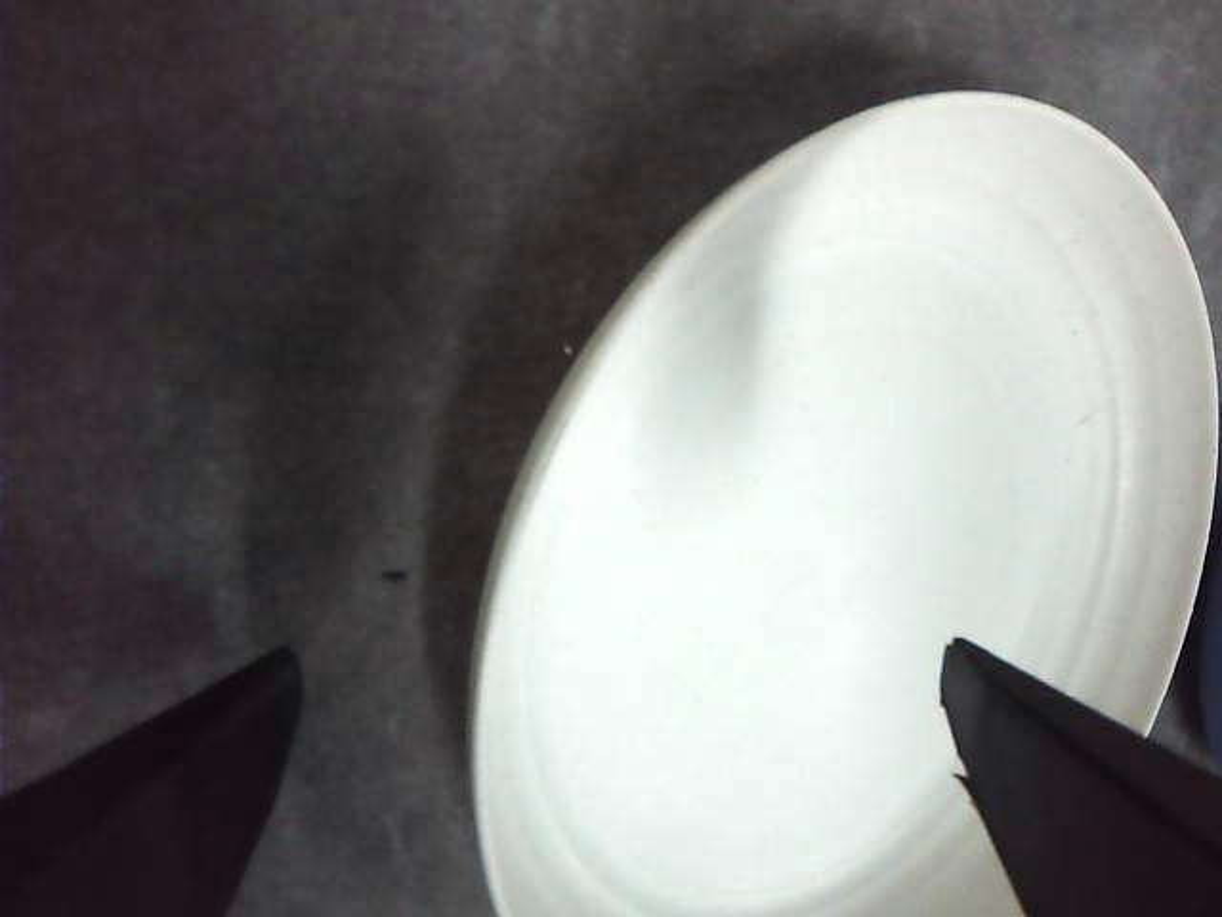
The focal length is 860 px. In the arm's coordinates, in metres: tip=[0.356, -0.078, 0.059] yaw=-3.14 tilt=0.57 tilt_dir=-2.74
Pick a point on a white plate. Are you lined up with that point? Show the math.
White plate: at (841, 537)
Spot straight below the gripper: (541, 609)
Gap right in the picture ≈ 0.073 m
Gap up in the picture ≈ 0.003 m
Picture right, in the arm's axes = (cos(yaw), sin(yaw)) = (cos(-3.14), sin(-3.14)) = (-1.000, -0.002)
Picture up, in the arm's axes = (-sin(yaw), cos(yaw)) = (0.002, -1.000)
Move = gap right × picture right + gap up × picture up = 0.073 × (-1.000, -0.002) + 0.003 × (0.002, -1.000) = (-0.073, -0.003) m
New position = tip + move = (0.356, -0.078) + (-0.073, -0.003) = (0.283, -0.081) m
Distance to move = √((-0.073)² + (-0.003)²) = 0.073 m
Lined up (within 0.02 m)? 0.073 ≥ 0.02, so no
